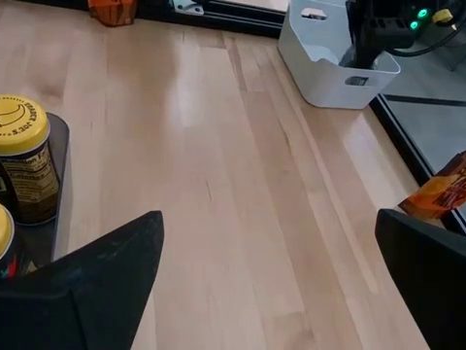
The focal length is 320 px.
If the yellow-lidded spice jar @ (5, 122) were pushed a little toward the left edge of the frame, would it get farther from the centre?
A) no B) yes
B
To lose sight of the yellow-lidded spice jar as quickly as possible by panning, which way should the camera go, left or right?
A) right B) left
A
